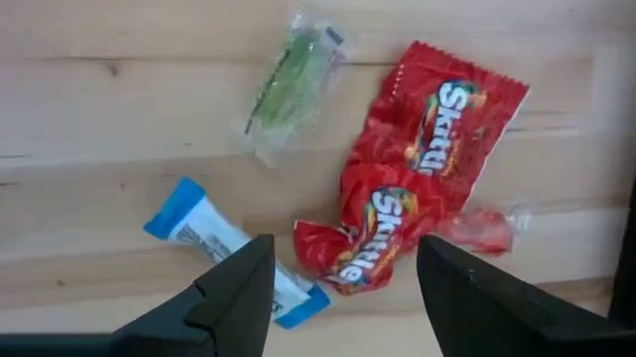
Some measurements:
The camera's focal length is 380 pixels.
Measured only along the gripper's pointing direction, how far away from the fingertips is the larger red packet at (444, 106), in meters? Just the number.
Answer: 0.080
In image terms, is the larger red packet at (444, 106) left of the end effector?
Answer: No.
